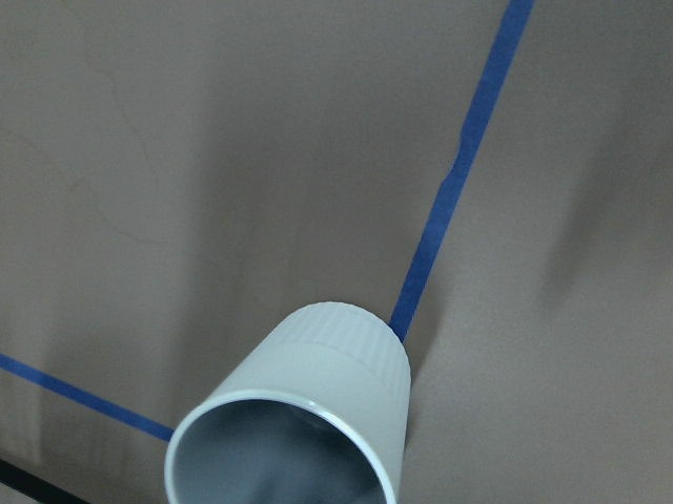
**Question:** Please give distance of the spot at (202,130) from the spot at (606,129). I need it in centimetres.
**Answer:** 18.5 centimetres.

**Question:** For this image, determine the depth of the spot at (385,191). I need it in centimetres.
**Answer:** 23.0 centimetres.

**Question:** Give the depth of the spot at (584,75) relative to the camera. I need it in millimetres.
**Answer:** 201 millimetres.

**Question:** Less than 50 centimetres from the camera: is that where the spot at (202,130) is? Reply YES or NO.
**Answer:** YES.

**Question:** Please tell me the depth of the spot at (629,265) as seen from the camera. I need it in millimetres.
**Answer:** 214 millimetres.

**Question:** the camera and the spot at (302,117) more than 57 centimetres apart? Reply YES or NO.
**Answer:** NO.

